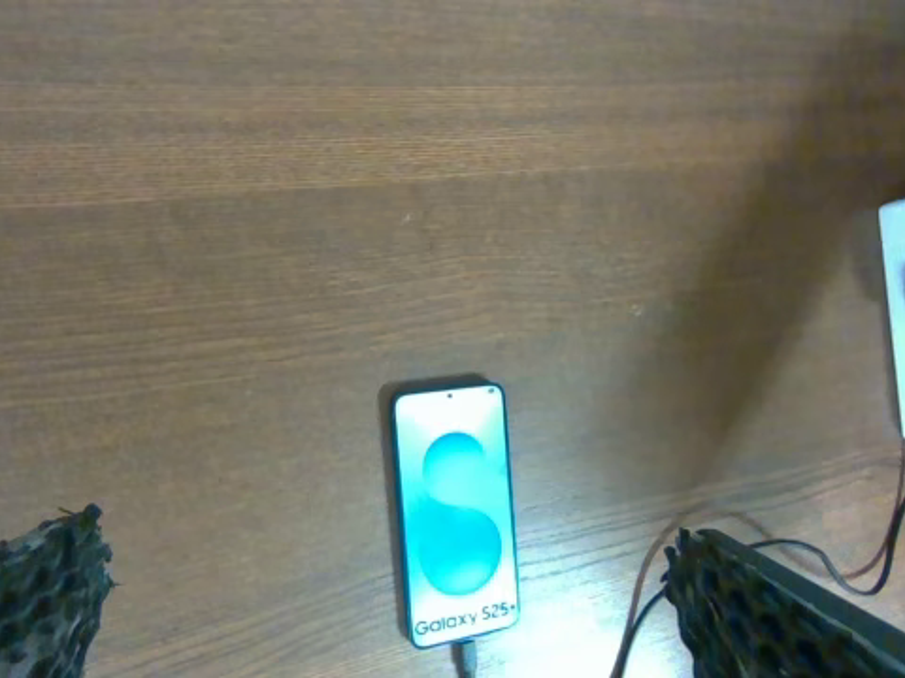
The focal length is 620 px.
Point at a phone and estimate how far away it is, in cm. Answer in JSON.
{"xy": [447, 420], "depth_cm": 37.7}
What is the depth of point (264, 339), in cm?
35.4
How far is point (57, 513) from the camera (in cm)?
31.7
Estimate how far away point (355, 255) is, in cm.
37.2
